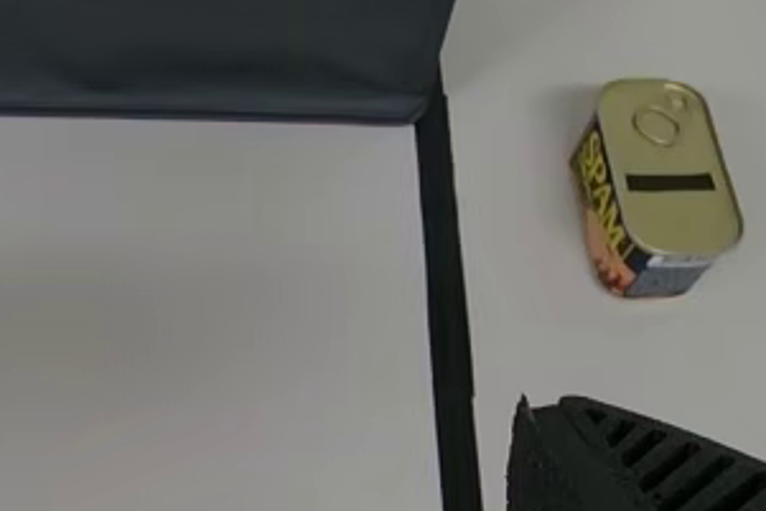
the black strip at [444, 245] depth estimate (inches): 19.7
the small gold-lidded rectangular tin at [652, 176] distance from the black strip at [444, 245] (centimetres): 10.1
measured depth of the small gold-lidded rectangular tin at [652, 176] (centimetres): 46.6
